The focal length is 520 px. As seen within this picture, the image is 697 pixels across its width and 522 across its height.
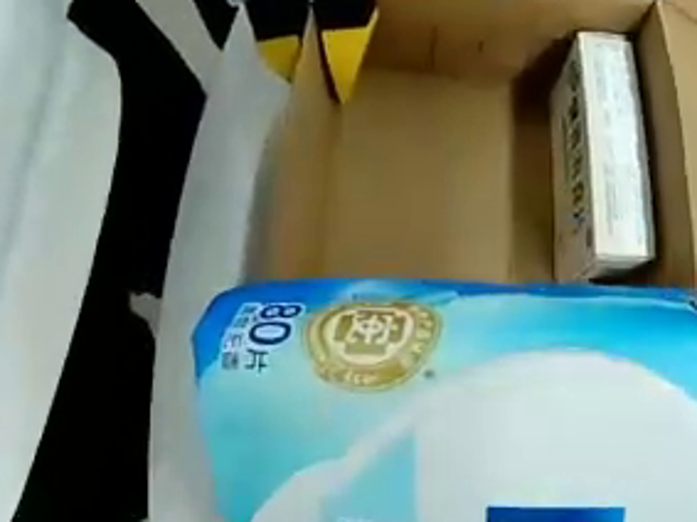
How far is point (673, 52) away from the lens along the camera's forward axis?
185mm

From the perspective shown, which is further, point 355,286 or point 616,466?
point 355,286

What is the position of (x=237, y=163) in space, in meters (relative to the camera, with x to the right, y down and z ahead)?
(-0.064, -0.056, 0.291)

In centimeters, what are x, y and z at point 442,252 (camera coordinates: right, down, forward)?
(4.7, -0.5, 26.2)

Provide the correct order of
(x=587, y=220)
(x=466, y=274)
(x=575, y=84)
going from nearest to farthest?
(x=587, y=220) < (x=575, y=84) < (x=466, y=274)

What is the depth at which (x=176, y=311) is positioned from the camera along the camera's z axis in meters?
0.272

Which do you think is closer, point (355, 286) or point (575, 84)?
point (355, 286)

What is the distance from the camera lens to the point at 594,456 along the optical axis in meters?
0.054

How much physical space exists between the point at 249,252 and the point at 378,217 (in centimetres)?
7.0

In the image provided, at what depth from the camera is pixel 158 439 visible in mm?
255

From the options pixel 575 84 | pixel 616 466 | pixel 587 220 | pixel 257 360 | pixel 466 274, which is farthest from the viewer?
pixel 466 274

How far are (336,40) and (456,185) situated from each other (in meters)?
0.102

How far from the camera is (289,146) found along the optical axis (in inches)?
7.92

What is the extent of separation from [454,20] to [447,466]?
23.6cm

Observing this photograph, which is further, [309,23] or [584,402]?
[309,23]

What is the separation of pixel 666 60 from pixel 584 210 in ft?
0.265

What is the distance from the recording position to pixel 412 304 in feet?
0.250

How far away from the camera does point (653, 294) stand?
6.9 cm

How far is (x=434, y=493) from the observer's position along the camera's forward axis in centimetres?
5.9

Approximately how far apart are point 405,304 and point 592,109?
0.180 meters

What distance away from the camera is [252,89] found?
11.93 inches

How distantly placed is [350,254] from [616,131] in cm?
14.1

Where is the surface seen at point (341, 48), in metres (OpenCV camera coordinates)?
(-0.006, -0.095, 0.220)
